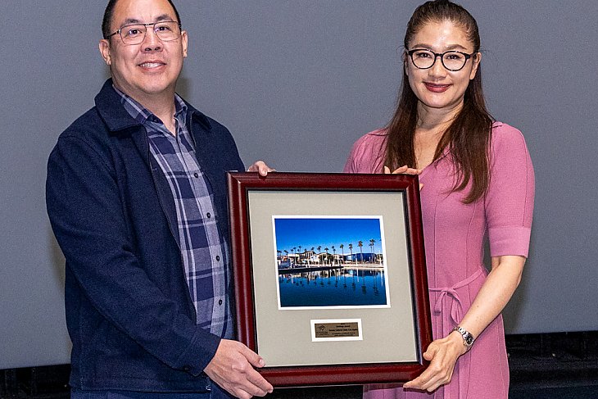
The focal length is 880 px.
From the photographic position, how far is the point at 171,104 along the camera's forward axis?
73.4 inches

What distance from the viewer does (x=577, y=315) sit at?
409cm

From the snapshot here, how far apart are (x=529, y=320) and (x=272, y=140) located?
56.8 inches

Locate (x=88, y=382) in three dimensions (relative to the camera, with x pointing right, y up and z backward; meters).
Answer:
(-0.40, -0.35, -1.67)

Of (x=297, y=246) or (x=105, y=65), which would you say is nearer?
(x=297, y=246)

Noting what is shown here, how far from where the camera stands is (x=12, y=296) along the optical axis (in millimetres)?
3370

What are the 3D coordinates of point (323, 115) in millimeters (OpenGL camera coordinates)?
(107, 363, -3779)

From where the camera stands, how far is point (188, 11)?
3.61m

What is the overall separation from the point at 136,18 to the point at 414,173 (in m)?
0.66

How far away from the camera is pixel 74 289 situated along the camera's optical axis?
1.73 metres

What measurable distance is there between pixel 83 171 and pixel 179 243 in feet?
0.75

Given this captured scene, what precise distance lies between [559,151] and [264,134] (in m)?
1.39

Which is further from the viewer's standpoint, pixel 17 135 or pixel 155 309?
pixel 17 135

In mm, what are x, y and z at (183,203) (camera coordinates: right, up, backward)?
(-229, -8, -1735)

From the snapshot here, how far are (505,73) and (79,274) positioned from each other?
281 cm

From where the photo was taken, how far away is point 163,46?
1.78 metres

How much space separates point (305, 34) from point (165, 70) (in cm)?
204

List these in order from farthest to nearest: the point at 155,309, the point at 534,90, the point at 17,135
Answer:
the point at 534,90, the point at 17,135, the point at 155,309

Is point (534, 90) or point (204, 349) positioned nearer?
point (204, 349)

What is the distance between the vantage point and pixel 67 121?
344 cm

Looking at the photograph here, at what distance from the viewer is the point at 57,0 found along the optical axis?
3.42 meters

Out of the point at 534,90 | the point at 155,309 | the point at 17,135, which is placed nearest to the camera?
the point at 155,309

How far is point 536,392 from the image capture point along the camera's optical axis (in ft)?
12.7
